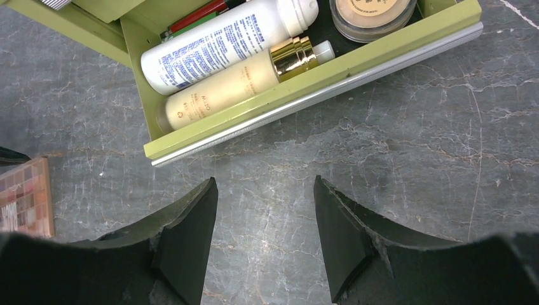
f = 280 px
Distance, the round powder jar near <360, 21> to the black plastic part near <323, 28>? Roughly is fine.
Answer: 4cm
